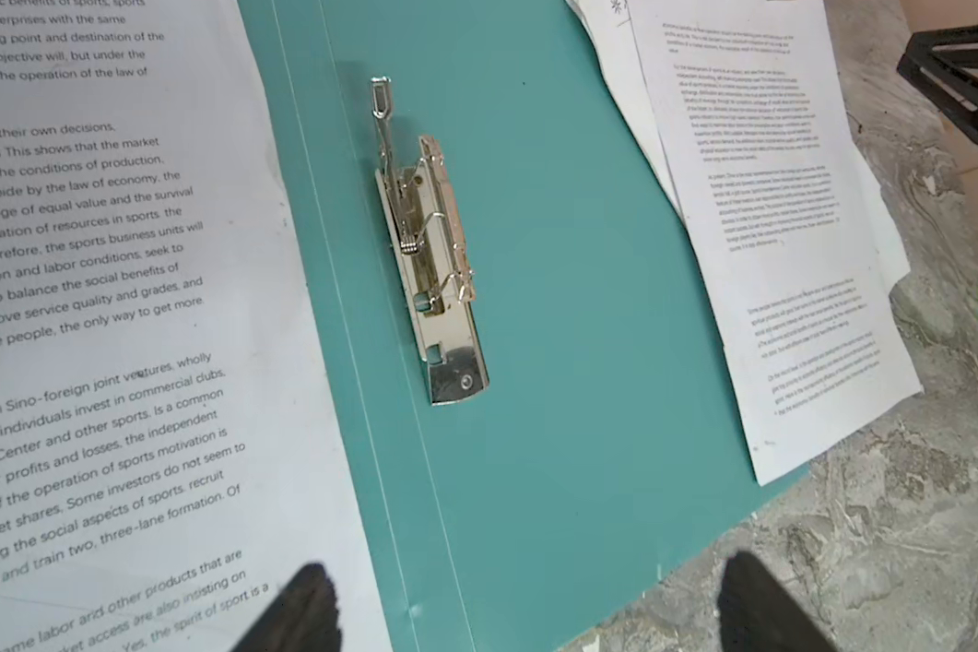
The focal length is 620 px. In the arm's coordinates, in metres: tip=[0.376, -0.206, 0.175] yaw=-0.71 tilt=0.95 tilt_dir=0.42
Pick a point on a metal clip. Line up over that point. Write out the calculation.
Metal clip: pixel (418, 199)
Where the gripper would land: (292, 535)
Gap right in the picture ≈ 0.034 m
Gap up in the picture ≈ 0.123 m
Picture right, in the arm's axes = (cos(yaw), sin(yaw)) = (cos(-0.71), sin(-0.71)) = (0.758, -0.652)
Picture up, in the arm's axes = (-sin(yaw), cos(yaw)) = (0.652, 0.758)
Move = gap right * picture right + gap up * picture up = 0.034 * (0.758, -0.652) + 0.123 * (0.652, 0.758) = (0.106, 0.071) m
Goal = tip + move = (0.376, -0.206) + (0.106, 0.071) = (0.482, -0.135) m
Length of the move = sqrt(0.106^2 + 0.071^2) = 0.128 m
Lined up already (within 0.02 m)? 0.128 >= 0.02, so no
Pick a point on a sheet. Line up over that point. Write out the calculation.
Sheet: pixel (738, 56)
Where the gripper would land: (292, 535)
Gap right in the picture ≈ 0.275 m
Gap up in the picture ≈ 0.286 m
Picture right, in the arm's axes = (cos(yaw), sin(yaw)) = (cos(-0.71), sin(-0.71)) = (0.758, -0.652)
Picture up, in the arm's axes = (-sin(yaw), cos(yaw)) = (0.652, 0.758)
Move = gap right * picture right + gap up * picture up = 0.275 * (0.758, -0.652) + 0.286 * (0.652, 0.758) = (0.395, 0.037) m
Goal = tip + move = (0.376, -0.206) + (0.395, 0.037) = (0.771, -0.169) m
Length of the move = sqrt(0.395^2 + 0.037^2) = 0.397 m
Lined up already (within 0.02 m)? 0.397 >= 0.02, so no
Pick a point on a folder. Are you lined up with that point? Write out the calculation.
Folder: pixel (547, 491)
Where the gripper would land: (292, 535)
Gap right in the picture ≈ 0.110 m
Gap up in the picture ≈ 0.013 m
Picture right, in the arm's axes = (cos(yaw), sin(yaw)) = (cos(-0.71), sin(-0.71)) = (0.758, -0.652)
Picture up, in the arm's axes = (-sin(yaw), cos(yaw)) = (0.652, 0.758)
Move = gap right * picture right + gap up * picture up = 0.110 * (0.758, -0.652) + 0.013 * (0.652, 0.758) = (0.092, -0.062) m
Goal = tip + move = (0.376, -0.206) + (0.092, -0.062) = (0.468, -0.268) m
Length of the move = sqrt(0.092^2 + (-0.062)^2) = 0.111 m
Lined up (within 0.02 m)? 0.111 >= 0.02, so no
